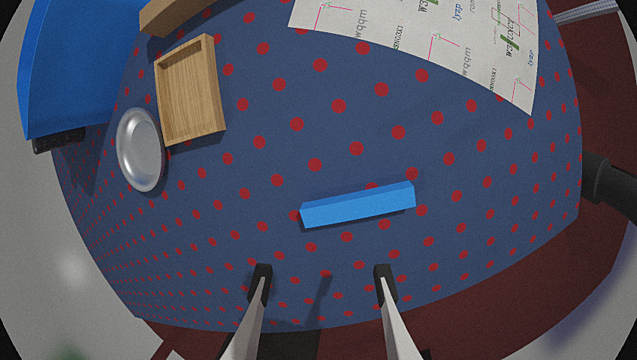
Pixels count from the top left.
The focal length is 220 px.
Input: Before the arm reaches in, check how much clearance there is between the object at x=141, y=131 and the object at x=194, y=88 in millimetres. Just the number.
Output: 6
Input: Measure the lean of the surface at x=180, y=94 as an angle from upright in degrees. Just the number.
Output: 90
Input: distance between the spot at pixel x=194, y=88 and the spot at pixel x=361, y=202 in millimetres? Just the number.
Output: 221
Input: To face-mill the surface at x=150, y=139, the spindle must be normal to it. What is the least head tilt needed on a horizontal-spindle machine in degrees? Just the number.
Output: 90
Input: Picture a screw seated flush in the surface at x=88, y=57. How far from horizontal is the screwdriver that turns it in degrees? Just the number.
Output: 0
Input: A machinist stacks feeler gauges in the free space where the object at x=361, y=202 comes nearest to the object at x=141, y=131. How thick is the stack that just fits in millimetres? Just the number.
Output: 184
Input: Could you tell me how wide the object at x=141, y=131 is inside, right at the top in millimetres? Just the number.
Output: 114
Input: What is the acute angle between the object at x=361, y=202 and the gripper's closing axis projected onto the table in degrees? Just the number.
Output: 15
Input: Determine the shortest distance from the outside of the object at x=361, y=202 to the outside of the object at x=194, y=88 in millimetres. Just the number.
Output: 117
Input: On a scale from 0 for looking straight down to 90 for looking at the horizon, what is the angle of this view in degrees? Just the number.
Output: 19
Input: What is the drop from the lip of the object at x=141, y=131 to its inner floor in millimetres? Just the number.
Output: 19
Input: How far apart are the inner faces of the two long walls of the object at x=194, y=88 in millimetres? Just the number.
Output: 74
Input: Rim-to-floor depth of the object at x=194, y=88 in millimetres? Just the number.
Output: 12
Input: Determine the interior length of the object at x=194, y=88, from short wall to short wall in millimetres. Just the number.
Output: 101
